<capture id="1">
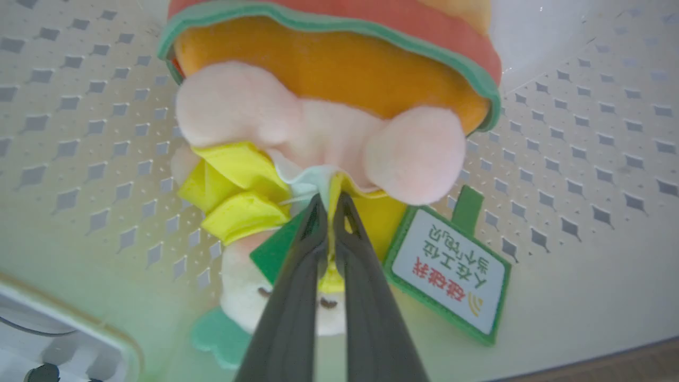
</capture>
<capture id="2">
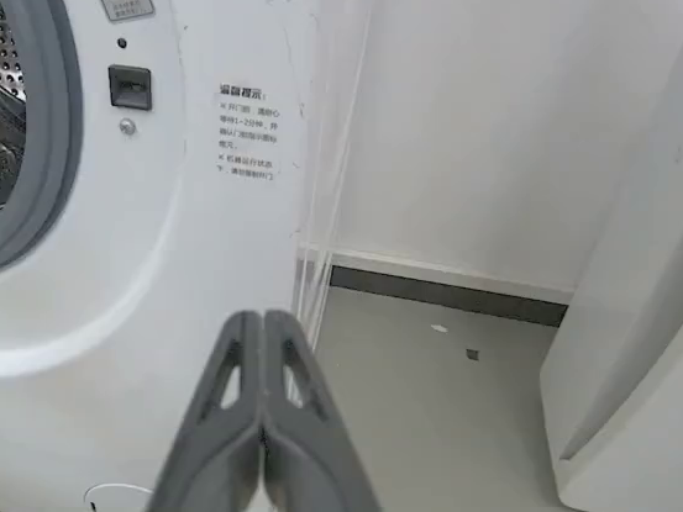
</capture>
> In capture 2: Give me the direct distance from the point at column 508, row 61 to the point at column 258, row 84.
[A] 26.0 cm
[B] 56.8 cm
B
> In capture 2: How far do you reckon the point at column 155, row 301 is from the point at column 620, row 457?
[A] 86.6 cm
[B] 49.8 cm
B
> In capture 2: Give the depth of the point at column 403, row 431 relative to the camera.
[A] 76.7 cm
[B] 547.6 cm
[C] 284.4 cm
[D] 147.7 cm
A
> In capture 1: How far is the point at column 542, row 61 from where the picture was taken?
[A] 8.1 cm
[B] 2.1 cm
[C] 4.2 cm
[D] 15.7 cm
D
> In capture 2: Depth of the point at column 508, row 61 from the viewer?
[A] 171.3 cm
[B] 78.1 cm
B
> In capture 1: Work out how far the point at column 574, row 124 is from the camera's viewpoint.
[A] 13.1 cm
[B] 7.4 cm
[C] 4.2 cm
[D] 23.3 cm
A
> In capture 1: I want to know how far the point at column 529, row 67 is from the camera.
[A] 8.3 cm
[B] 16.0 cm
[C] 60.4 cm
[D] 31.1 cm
B
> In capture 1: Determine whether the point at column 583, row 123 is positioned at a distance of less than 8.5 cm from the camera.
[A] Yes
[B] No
B
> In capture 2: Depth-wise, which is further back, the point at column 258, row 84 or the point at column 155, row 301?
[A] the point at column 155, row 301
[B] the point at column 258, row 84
A
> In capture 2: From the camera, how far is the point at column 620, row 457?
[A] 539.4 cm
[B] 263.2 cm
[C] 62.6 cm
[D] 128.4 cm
C
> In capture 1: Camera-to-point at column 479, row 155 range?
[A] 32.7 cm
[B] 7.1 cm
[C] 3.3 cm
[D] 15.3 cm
D
